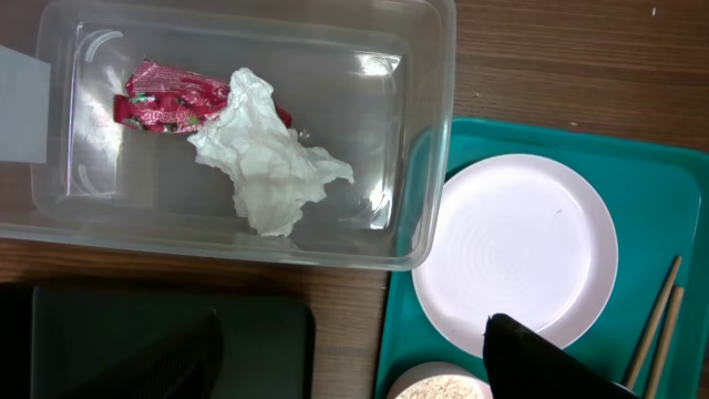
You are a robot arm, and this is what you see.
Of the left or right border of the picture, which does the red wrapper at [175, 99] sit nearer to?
left
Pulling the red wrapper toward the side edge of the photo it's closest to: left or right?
left
